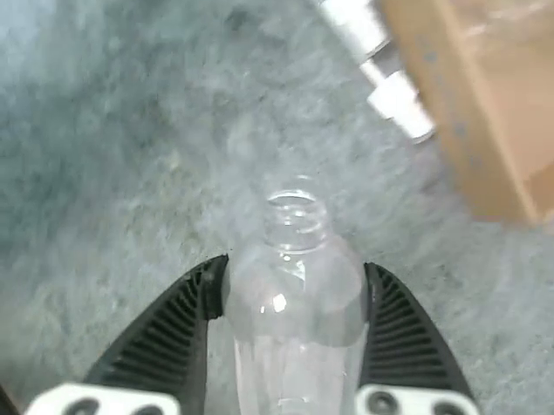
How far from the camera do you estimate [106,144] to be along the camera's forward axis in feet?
0.740

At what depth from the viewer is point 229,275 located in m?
0.124

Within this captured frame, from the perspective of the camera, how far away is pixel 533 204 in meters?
0.210

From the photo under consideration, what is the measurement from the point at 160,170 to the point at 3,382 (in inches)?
5.93

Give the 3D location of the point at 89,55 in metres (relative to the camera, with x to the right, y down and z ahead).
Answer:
(-0.105, -0.086, 0.225)

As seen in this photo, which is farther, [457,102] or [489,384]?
[489,384]

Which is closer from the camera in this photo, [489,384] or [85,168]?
[85,168]

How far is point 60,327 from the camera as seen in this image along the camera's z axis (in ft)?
0.745

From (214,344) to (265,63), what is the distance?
174 mm

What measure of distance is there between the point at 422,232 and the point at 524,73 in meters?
0.132

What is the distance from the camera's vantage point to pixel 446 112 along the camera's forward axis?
23.4 centimetres

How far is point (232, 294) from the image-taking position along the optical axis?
4.85 inches

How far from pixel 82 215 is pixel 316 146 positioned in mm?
142

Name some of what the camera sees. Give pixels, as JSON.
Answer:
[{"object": "clear bottle", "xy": [295, 305]}]

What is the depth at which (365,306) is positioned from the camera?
0.120m

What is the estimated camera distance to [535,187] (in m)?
0.250

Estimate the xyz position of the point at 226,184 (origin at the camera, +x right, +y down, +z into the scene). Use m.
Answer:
(-0.030, -0.014, 0.236)

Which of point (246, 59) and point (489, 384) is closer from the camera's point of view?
point (246, 59)
